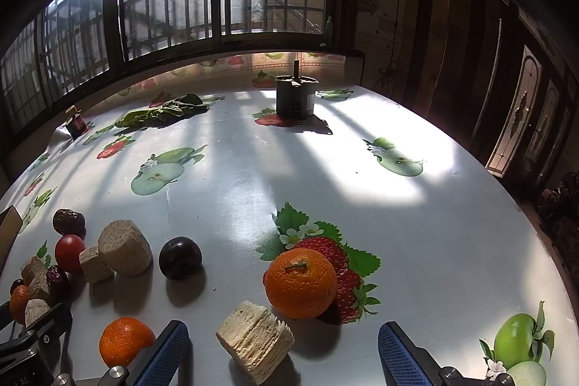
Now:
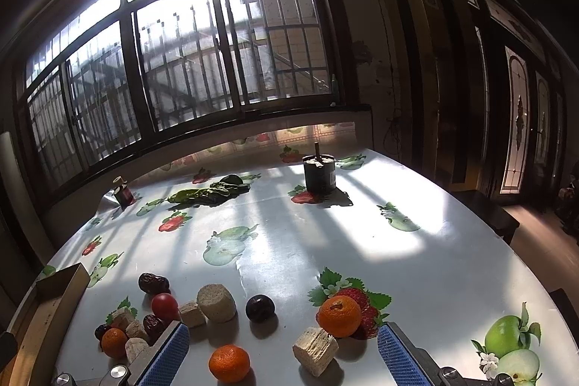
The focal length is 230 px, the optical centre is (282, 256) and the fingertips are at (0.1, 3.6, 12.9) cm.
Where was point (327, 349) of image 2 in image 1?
[273, 348]
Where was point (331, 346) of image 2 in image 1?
[281, 341]
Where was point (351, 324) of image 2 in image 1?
[319, 301]
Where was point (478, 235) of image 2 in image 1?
[496, 198]
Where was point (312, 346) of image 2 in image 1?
[246, 342]
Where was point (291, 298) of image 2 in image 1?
[230, 244]
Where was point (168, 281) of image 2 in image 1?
[84, 218]
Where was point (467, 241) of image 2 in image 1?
[481, 202]
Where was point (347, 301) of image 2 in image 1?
[315, 260]
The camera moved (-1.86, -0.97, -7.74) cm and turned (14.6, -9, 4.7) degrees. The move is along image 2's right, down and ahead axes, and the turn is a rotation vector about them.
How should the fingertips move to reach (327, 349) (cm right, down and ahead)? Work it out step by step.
Match in image 1: (273, 348)
Lens distortion: small
Corrected for the turn = (273, 348) rotated by (-14.6, 9, -4.7) degrees = (322, 426)
Shift in y = 426 − 349 = 77 px
Pixels from centre = 426 − 256 = 170 px
Depth = (focal length × move down − pixels from centre × move ahead) ÷ shift = (230 × (-0.97) − 170 × (-7.74)) ÷ 77 = (-223.1 − (-1315.8)) ÷ 77 = 1092.7 ÷ 77 = 14.2 cm
Right of the camera ≈ 3.0 cm
Down from the camera ≈ 6.2 cm
Offset = (right, down, depth) − fingertips = (3.0, 6.2, 14.2) − (0.1, 3.6, 12.9) = (2.9, 2.6, 1.3) cm
Between the fingers? no
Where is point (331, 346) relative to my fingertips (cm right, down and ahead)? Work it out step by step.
Match in image 1: (281, 341)
Lens distortion: small
Corrected for the turn = (281, 341) rotated by (-14.6, 9, -4.7) degrees = (331, 417)
Shift in y = 417 − 346 = 71 px
Pixels from centre = 417 − 256 = 161 px
Depth = (focal length × move down − pixels from centre × move ahead) ÷ shift = (230 × (-0.97) − 161 × (-7.74)) ÷ 71 = (-223.1 − (-1246.14)) ÷ 71 = 1023.04 ÷ 71 = 14.4 cm
Right of the camera ≈ 3.3 cm
Down from the camera ≈ 6.1 cm
Offset = (right, down, depth) − fingertips = (3.3, 6.1, 14.4) − (0.1, 3.6, 12.9) = (3.2, 2.5, 1.5) cm
Between the fingers? no
